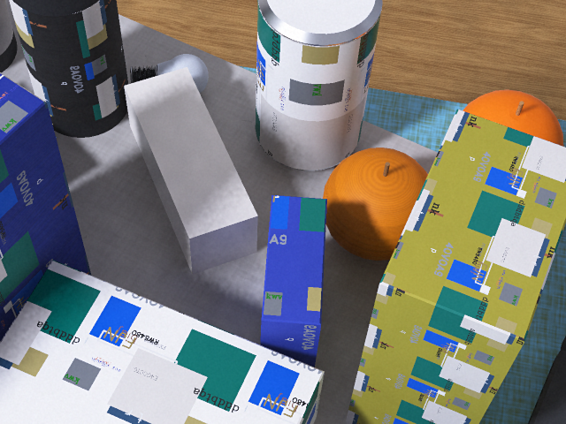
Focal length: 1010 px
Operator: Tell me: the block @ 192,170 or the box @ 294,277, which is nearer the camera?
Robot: The box, I think.
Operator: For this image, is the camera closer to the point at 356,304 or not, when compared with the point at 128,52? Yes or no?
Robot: yes
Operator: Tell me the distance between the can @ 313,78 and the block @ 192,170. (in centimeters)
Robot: About 8.7 centimeters, straight-line.
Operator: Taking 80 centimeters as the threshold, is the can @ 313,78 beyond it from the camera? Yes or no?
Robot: no
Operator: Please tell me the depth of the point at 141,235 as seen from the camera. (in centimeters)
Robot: Roughly 59.4 centimeters from the viewpoint.
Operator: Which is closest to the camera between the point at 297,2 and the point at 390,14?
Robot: I'd say the point at 297,2.
